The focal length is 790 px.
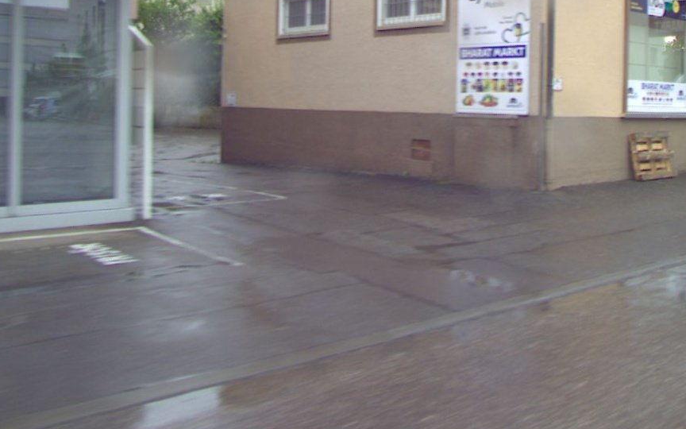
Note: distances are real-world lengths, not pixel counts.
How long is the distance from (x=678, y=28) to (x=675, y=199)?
233 inches

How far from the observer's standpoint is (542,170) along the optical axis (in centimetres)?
1195

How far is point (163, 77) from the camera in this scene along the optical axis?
119ft

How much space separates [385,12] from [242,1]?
16.5 feet

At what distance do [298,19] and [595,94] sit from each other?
22.7 ft

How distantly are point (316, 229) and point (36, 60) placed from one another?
351 centimetres

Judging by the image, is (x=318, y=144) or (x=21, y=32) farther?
(x=318, y=144)

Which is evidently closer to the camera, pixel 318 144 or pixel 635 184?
pixel 635 184

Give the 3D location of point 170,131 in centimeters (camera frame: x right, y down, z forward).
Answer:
(-727, -340, 3355)

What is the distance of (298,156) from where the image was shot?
16877mm

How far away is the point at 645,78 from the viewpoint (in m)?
14.0

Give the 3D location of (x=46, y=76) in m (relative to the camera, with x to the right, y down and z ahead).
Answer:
(-3.20, -1.44, 8.56)

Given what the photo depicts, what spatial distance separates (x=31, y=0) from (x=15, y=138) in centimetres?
142

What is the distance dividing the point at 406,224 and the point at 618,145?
5645mm

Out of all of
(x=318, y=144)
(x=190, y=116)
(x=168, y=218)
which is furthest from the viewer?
(x=190, y=116)

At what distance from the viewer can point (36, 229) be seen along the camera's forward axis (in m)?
8.55

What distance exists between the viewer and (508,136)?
1228 cm

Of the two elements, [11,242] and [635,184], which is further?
[635,184]

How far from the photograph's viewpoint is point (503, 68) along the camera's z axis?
40.4ft

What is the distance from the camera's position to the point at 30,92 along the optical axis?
851cm

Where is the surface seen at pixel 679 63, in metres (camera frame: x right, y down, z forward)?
(6.74, -2.87, 15.26)

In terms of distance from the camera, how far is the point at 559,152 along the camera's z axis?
1224 cm

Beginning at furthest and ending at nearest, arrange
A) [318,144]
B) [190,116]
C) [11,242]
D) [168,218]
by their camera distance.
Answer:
[190,116] → [318,144] → [168,218] → [11,242]
